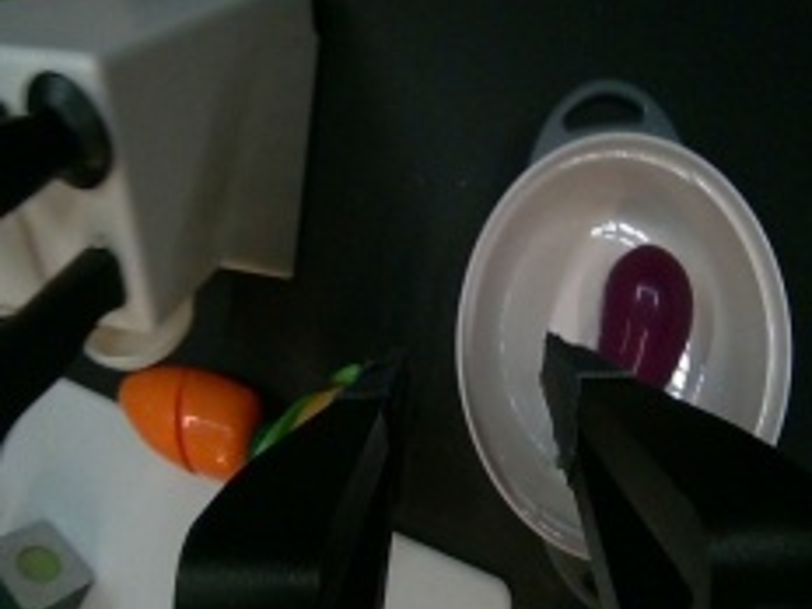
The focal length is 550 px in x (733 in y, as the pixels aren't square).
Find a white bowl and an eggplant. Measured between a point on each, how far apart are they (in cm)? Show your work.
White bowl: at (526, 281), depth ≈ 23.5 cm
Eggplant: at (645, 309), depth ≈ 21.0 cm
Offset in the image plane ≈ 4.3 cm
Depth offset = 23.5 - 21.0 = 2.5 cm
Total distance = √(offset in the image plane² + depth offset²) = √(4.3² + 2.5²) = 5.0 cm
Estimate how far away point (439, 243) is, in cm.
25.2
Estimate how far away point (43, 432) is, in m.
0.281
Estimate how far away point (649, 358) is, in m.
0.210
